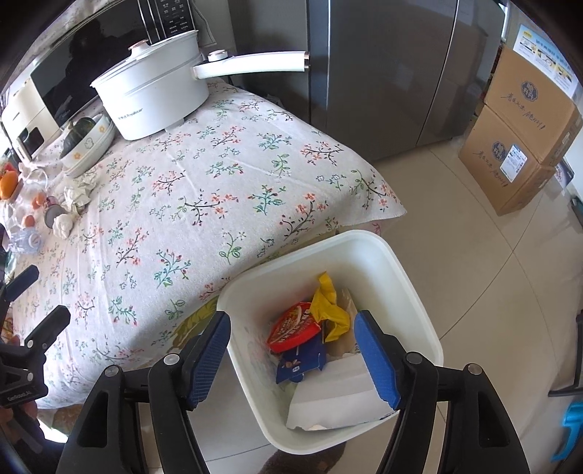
### What's the front-to-back distance from the white trash bin at [378, 273] to the red lid at [293, 326], relative to the camera?
A) 2.7 inches
B) 1.3 inches
A) 2.7 inches

### does the point at [360, 88] sit closer to the lens than the point at [270, 221] does
A) No
B) Yes
A) No

### Give me the depth of the point at [430, 209].
A) 23.6 inches
B) 35.7 inches
A) 23.6 inches

